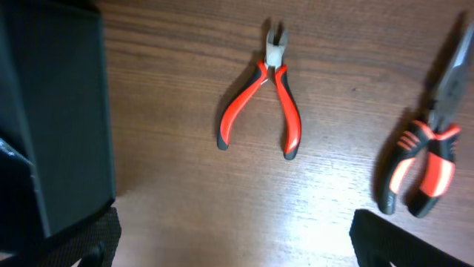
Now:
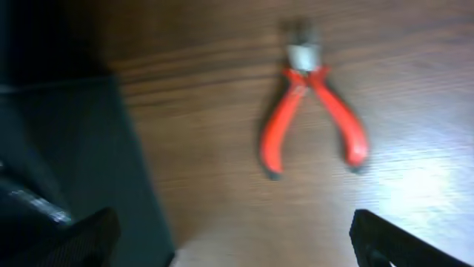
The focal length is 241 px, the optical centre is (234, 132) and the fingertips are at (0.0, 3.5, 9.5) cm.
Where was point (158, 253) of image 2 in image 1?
[99, 193]
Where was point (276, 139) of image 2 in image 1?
[233, 116]
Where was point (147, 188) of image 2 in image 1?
[103, 131]
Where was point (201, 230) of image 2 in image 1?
[144, 182]
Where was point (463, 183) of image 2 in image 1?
[358, 186]
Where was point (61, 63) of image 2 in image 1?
out of view
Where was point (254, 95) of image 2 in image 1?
[226, 74]
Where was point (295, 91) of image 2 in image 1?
[260, 80]
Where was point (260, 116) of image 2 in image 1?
[224, 93]
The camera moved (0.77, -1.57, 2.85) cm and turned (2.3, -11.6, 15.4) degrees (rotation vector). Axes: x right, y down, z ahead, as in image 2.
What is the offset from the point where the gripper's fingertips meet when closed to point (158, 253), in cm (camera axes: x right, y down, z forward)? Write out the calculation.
Match in image 1: (99, 193)
Lens distortion: small
Corrected for the turn = (99, 193) rotated by (-2.3, 11.6, -15.4) degrees = (176, 223)
Disparity in y = 223 - 253 = -30 px
Pixels from centre = 223 - 132 = 91 px
Depth = (focal length * move down - pixels from centre * move ahead) / disparity = (241 * (-1.57) - 91 * 2.85) / (-30) = (-378.37 - 259.35) / (-30) = -637.72 / (-30) = 21.3 cm
Right of the camera = (x - centre x) * depth / focal length = (158 - 234) * 21.3 / 241 = -6.7 cm
Down from the camera = (y - centre y) * depth / focal length = (253 - 132) * 21.3 / 241 = 10.7 cm
From the fingertips = (right, down, depth) - fingertips = (-6.7, 10.7, 21.3) - (0.0, 3.5, 9.5) = (-6.7, 7.2, 11.8) cm
Would the fingertips close on that exact spot? no
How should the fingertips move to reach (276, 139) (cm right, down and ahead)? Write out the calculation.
Match in image 1: (233, 116)
Lens distortion: small
Corrected for the turn = (233, 116) rotated by (-2.3, 11.6, -15.4) degrees = (279, 120)
Disparity in y = 120 - 139 = -19 px
Pixels from centre = 120 - 132 = -12 px
Depth = (focal length * move down - pixels from centre * move ahead) / disparity = (241 * (-1.57) - (-12) * 2.85) / (-19) = (-378.37 - (-34.2)) / (-19) = -344.17 / (-19) = 18.1 cm
Right of the camera = (x - centre x) * depth / focal length = (276 - 234) * 18.1 / 241 = 3.2 cm
Down from the camera = (y - centre y) * depth / focal length = (139 - 132) * 18.1 / 241 = 0.5 cm
From the fingertips = (right, down, depth) - fingertips = (3.2, 0.5, 18.1) - (0.0, 3.5, 9.5) = (3.2, -3.0, 8.6) cm
Would the fingertips close on that exact spot? no
